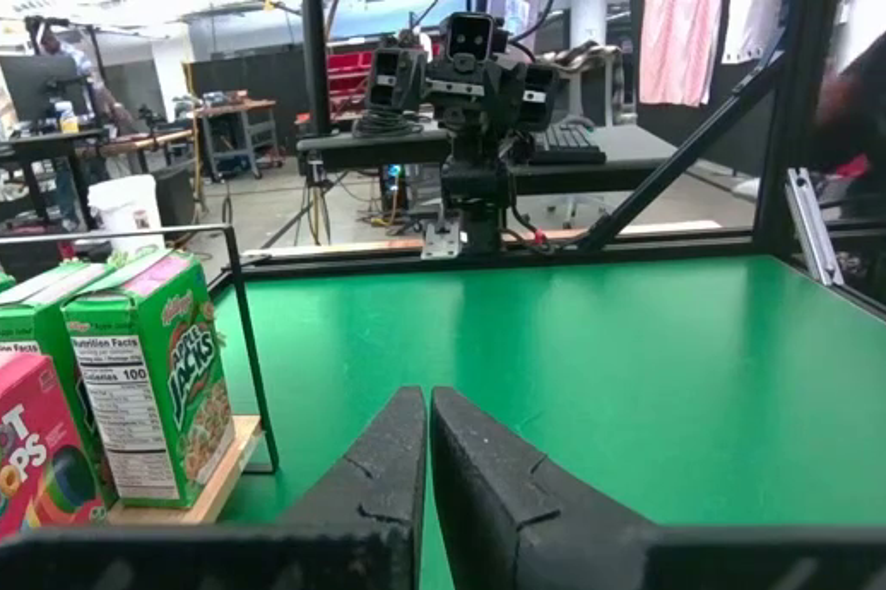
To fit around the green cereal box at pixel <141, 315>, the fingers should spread 7.6 cm.
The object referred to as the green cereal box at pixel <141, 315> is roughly 13.3 cm long.
